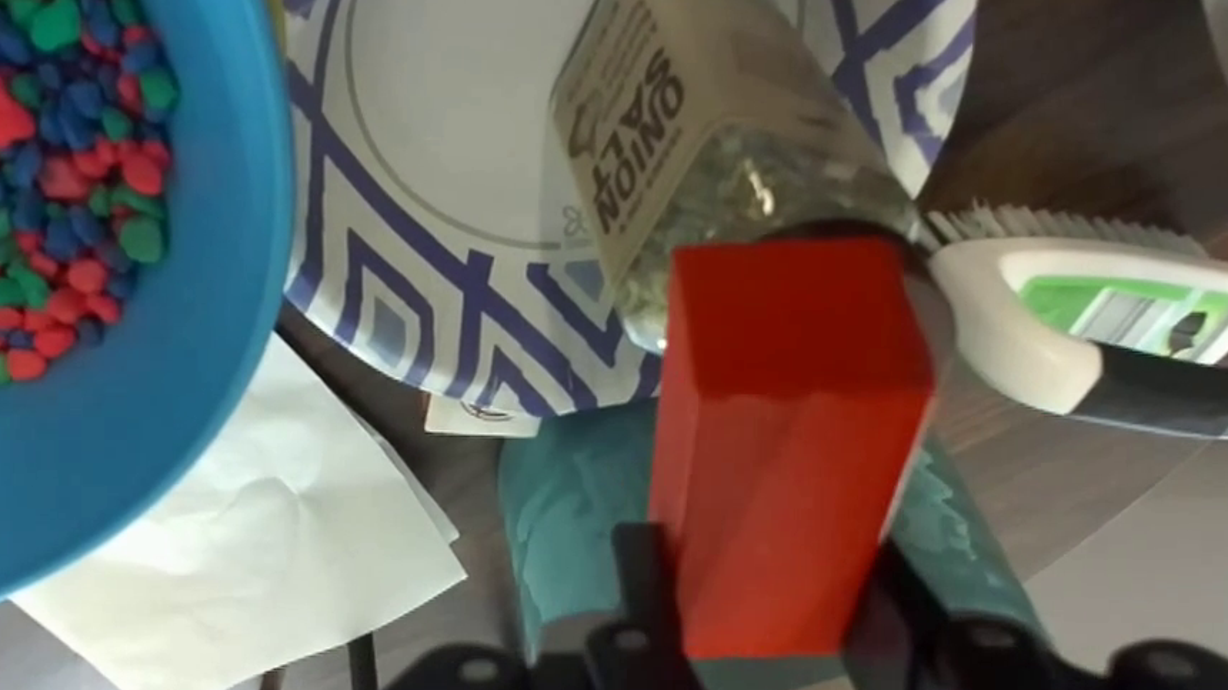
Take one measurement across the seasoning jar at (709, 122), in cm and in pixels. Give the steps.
Physical size: about 5.1 cm
Opposite edges: (573, 179), (825, 75)
Size in the image = sqrt((825 - 573)^2 + (179 - 75)^2) = 273 px
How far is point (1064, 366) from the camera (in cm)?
24.3
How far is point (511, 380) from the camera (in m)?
0.252
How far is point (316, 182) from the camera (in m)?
0.216
